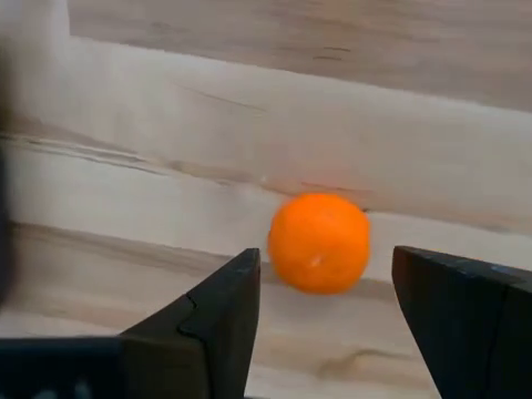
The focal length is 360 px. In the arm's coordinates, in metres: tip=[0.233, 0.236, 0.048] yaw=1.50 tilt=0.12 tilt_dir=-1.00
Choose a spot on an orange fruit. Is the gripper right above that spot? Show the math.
Orange fruit: at (319, 241)
Spot straight below the gripper: (330, 200)
Gap right in the image ≈ -0.004 m
Gap up in the image ≈ -0.013 m
Image right, in the arm's axes = (cos(yaw), sin(yaw)) = (cos(1.50), sin(1.50)) = (0.071, 0.997)
Image up, in the arm's axes = (-sin(yaw), cos(yaw)) = (-0.997, 0.071)
Move = gap right × image right + gap up × image up = -0.004 × (0.071, 0.997) + (-0.013) × (-0.997, 0.071) = (0.013, -0.005) m
Goal = tip + move = (0.233, 0.236) + (0.013, -0.005) = (0.246, 0.231) m
Length of the move = √(0.013² + (-0.005)²) = 0.014 m
Lined up (within 0.02 m)? 0.014 < 0.02, so yes
